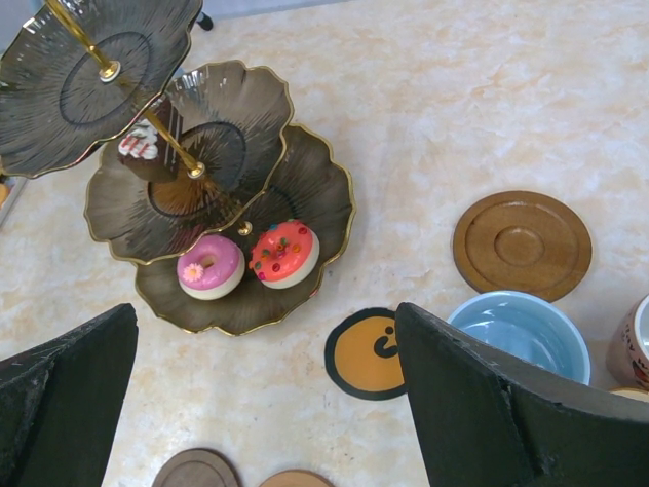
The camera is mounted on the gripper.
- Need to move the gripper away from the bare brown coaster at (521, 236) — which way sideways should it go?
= left
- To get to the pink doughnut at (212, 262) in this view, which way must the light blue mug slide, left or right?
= left
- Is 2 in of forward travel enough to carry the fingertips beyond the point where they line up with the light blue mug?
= No.
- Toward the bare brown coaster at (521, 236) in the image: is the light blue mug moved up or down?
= up
